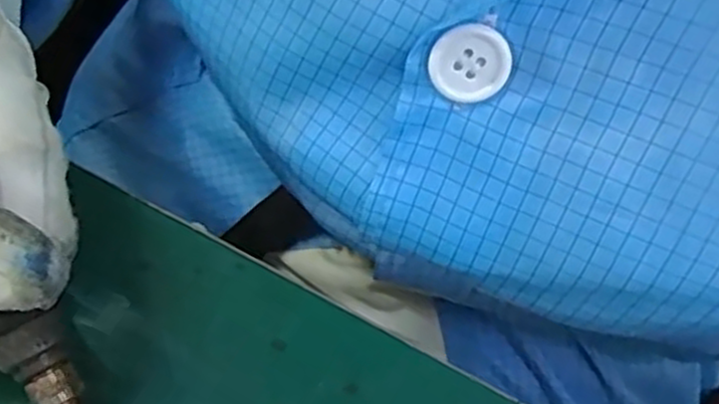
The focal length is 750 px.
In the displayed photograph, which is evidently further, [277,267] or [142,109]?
[142,109]

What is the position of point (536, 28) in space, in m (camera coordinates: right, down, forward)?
(0.042, -0.042, 0.189)

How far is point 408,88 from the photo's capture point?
0.200 meters

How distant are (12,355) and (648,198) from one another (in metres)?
0.157

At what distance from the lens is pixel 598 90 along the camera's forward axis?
187 mm

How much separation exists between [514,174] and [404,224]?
0.034 metres

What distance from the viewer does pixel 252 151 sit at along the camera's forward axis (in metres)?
0.336

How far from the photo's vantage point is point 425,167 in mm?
207

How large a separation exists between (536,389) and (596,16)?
20.4 centimetres

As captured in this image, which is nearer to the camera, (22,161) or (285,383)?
(22,161)

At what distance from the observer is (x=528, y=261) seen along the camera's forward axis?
20.4cm

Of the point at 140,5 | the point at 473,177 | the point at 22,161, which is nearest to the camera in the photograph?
the point at 22,161

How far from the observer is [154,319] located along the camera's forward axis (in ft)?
0.763

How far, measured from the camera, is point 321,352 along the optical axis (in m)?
0.237

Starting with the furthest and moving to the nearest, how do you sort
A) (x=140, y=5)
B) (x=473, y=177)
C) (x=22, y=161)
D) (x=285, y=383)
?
(x=140, y=5) > (x=285, y=383) > (x=473, y=177) > (x=22, y=161)

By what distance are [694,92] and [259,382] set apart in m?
0.143

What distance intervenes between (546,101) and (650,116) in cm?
2.4

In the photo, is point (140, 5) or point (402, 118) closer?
point (402, 118)

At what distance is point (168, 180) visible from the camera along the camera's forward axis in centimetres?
36.8

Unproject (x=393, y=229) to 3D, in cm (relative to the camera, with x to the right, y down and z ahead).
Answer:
(0.9, 0.8, 21.6)

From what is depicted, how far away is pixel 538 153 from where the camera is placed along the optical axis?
195 mm

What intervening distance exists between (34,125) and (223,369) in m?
0.093

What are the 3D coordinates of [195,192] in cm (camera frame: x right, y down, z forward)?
(-7.9, -0.4, 35.5)
